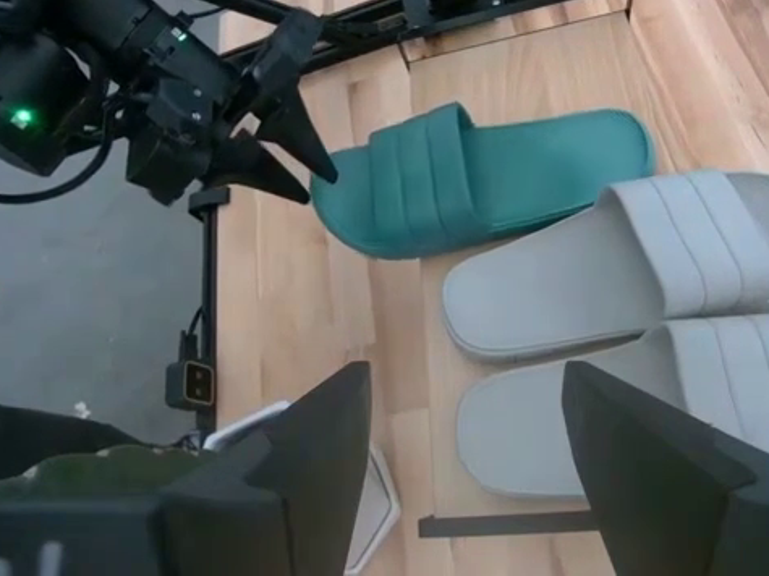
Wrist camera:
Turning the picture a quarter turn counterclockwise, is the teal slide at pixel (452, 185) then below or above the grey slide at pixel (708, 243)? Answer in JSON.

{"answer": "below"}

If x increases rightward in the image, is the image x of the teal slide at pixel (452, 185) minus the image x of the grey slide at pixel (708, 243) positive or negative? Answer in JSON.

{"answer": "negative"}

